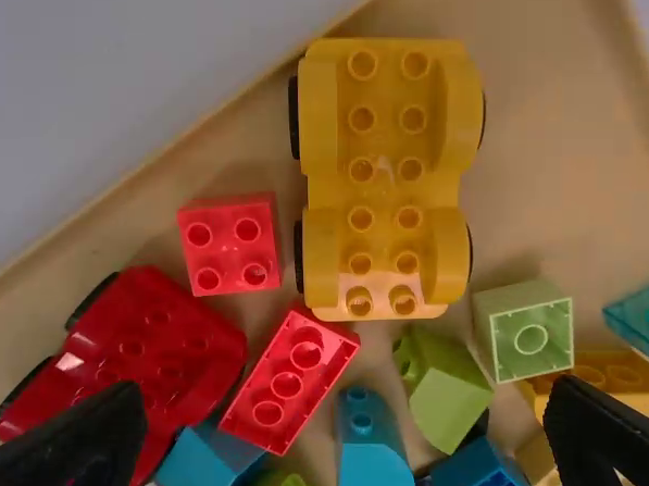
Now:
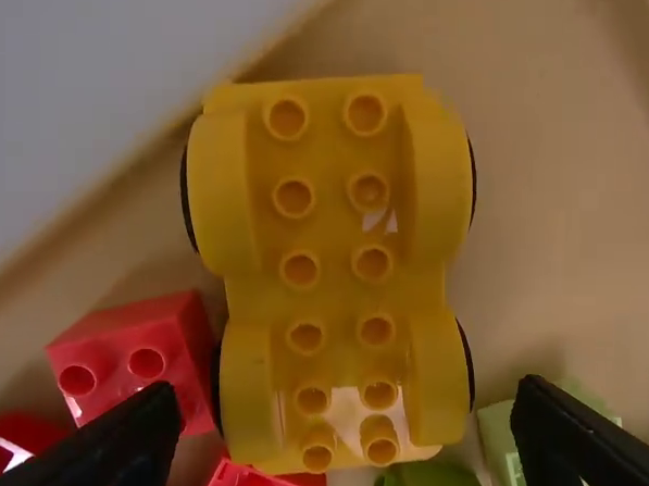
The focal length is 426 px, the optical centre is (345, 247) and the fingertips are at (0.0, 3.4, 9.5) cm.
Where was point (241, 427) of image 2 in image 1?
[314, 277]
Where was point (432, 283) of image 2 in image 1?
[449, 186]
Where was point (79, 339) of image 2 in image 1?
[202, 207]
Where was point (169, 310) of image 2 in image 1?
[263, 197]
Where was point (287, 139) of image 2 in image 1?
[362, 79]
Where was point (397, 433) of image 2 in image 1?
[416, 297]
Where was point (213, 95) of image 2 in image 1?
[314, 44]
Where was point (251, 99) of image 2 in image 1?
[340, 49]
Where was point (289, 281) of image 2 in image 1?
[353, 178]
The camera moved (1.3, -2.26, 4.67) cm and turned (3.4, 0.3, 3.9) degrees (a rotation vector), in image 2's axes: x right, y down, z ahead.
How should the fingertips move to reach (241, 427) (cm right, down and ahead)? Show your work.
Same point in image 1: (314, 277)
Lens distortion: small
Corrected for the turn = (314, 277) rotated by (-3.4, -0.3, -3.9) degrees = (315, 305)
Disparity in y = 305 - 427 = -122 px
Pixels from centre = 305 - 247 = 58 px
Depth = (focal length * move down - pixels from centre * move ahead) / disparity = (426 * (-2.26) - 58 * 4.67) / (-122) = (-962.76 - 270.86) / (-122) = -1233.62 / (-122) = 10.1 cm
Right of the camera = (x - centre x) * depth / focal length = (241 - 345) * 10.1 / 426 = -2.5 cm
Down from the camera = (y - centre y) * depth / focal length = (427 - 247) * 10.1 / 426 = 4.3 cm
Offset = (right, down, depth) - fingertips = (-2.5, 4.3, 10.1) - (0.0, 3.4, 9.5) = (-2.5, 0.9, 0.6) cm
Between the fingers? maybe
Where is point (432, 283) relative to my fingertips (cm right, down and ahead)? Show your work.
Same point in image 1: (449, 186)
Lens distortion: small
Corrected for the turn = (449, 186) rotated by (-3.4, -0.3, -3.9) degrees = (442, 205)
Disparity in y = 205 - 283 = -78 px
Pixels from centre = 205 - 247 = -42 px
Depth = (focal length * move down - pixels from centre * move ahead) / disparity = (426 * (-2.26) - (-42) * 4.67) / (-78) = (-962.76 - (-196.14)) / (-78) = -766.62 / (-78) = 9.8 cm
Right of the camera = (x - centre x) * depth / focal length = (432 - 345) * 9.8 / 426 = 2.0 cm
Down from the camera = (y - centre y) * depth / focal length = (283 - 247) * 9.8 / 426 = 0.8 cm
Offset = (right, down, depth) - fingertips = (2.0, 0.8, 9.8) - (0.0, 3.4, 9.5) = (2.0, -2.6, 0.3) cm
Between the fingers? no
